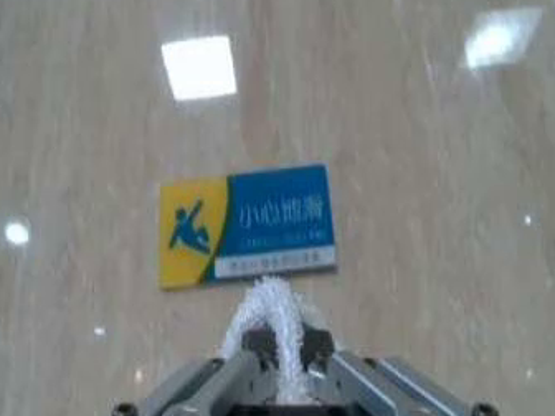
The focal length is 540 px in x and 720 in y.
> The spot at pixel (213, 172) — depth in m? Number only.
0.402
> Depth to the spot at pixel (230, 40), please. In m, please. Number only.
0.445
> Is the camera more than 0.69m away from the spot at pixel (526, 118)? True or false?
False.
> What's the spatial distance between the spot at pixel (240, 156) and the spot at pixel (526, 118) in m? Number only.
0.218
> Distance, the spot at pixel (9, 170) to the spot at pixel (195, 55) in m? Number only.
0.162
> Please compute the straight-line distance between the spot at pixel (81, 91) and the spot at pixel (230, 40). In m, please. Number only.
0.127
